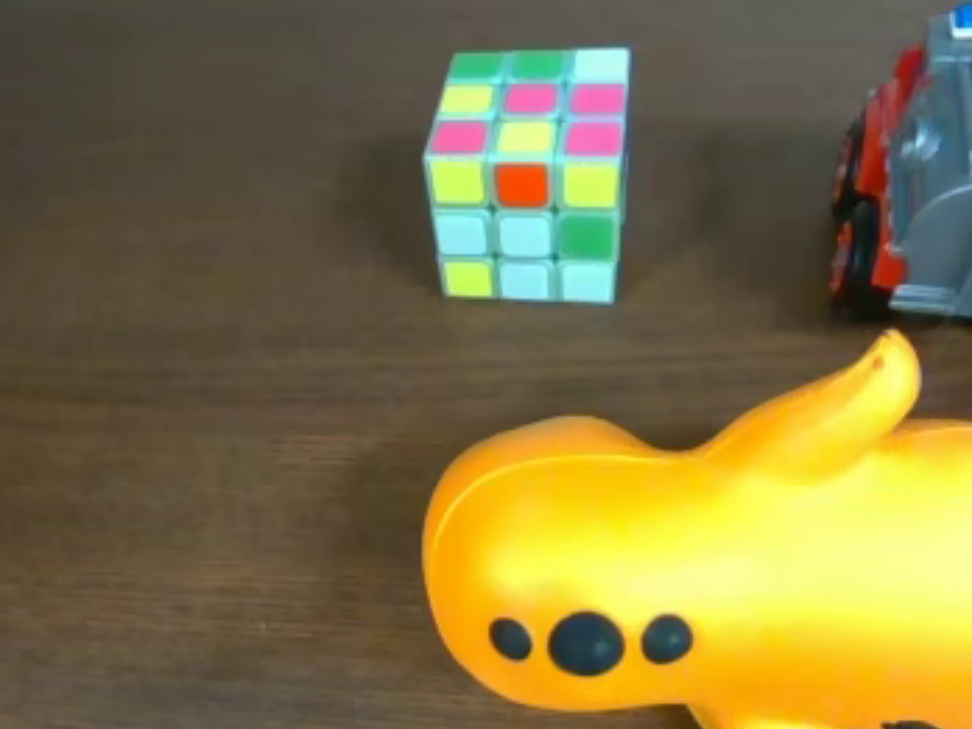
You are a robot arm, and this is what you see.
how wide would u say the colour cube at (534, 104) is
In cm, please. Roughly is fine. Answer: 6 cm.
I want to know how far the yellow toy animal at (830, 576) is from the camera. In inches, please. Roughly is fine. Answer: 7 in.
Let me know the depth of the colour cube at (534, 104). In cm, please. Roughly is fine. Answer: 27 cm.
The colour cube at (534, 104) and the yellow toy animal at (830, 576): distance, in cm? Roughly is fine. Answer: 17 cm.
